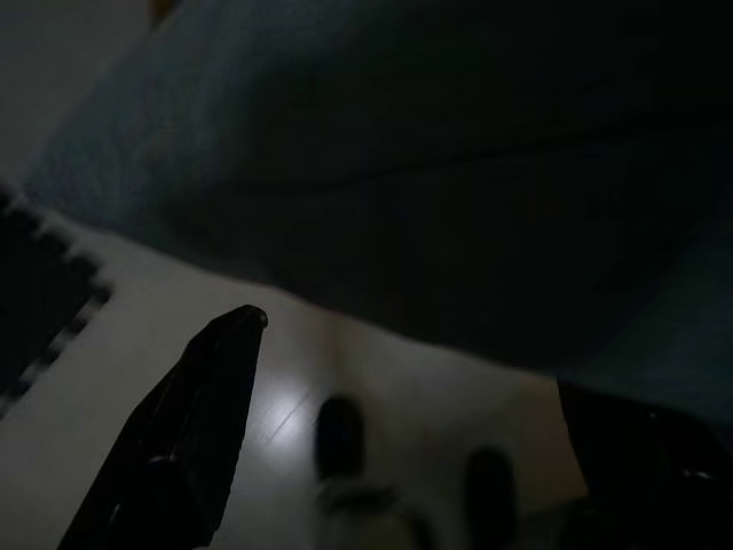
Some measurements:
| sensor-to-point at (91, 288) distance (centimeters) | 64 |
| distance between the point at (280, 390) and the point at (363, 406) (centimeters) | 12 |
| distance from the point at (91, 288) to the point at (16, 390) (centimeters) | 16 |
| the point at (280, 390) camera depth (centimeters) | 64 |
